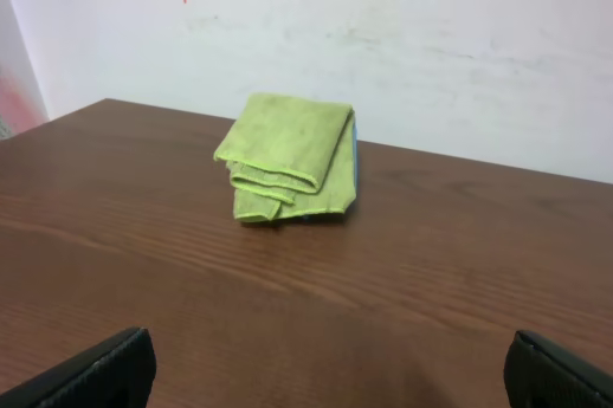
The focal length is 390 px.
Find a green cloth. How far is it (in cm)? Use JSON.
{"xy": [285, 148], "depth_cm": 40.2}
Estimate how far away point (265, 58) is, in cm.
63.9
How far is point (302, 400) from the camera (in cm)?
25.3
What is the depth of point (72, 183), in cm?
45.0
